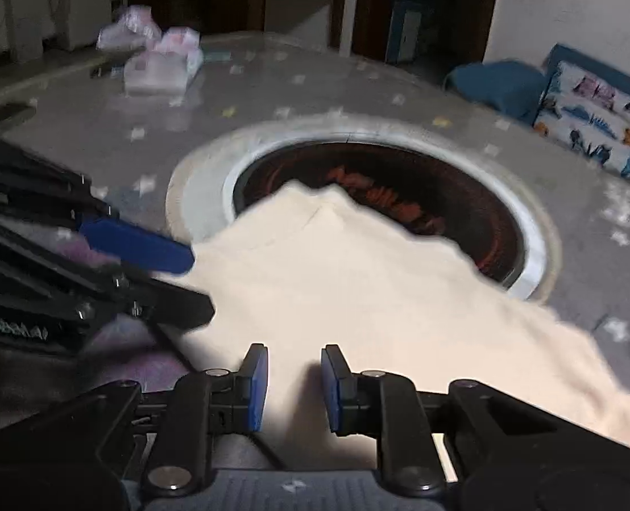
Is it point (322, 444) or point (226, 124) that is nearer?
point (322, 444)

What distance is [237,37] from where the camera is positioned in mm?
756

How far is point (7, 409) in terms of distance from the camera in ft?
0.502

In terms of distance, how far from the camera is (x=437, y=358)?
0.204 meters

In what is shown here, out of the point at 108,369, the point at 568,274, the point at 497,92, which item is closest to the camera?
the point at 108,369

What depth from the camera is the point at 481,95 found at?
4.089 ft

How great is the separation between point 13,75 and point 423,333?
159.33 inches

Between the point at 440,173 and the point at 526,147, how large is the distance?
17.4cm

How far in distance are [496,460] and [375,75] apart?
642mm

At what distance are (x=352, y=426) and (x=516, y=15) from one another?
2.257 m

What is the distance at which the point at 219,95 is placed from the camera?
0.482 metres

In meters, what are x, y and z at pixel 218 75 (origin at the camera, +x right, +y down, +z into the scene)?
(-0.134, -0.255, 0.545)

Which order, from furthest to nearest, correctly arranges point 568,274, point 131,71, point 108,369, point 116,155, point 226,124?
point 131,71, point 226,124, point 116,155, point 568,274, point 108,369

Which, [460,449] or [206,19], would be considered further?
[206,19]

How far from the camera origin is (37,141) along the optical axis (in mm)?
361

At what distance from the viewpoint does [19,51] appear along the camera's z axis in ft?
9.935

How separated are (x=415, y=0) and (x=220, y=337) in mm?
3629

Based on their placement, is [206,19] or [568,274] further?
[206,19]

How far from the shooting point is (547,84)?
5.188 feet

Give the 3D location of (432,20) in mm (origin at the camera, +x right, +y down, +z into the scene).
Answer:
(1104, -2144, 3326)

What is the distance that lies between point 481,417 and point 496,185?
1.159 feet

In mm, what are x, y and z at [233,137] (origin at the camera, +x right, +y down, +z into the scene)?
(-78, -115, 391)

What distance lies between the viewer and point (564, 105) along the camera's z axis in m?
1.464
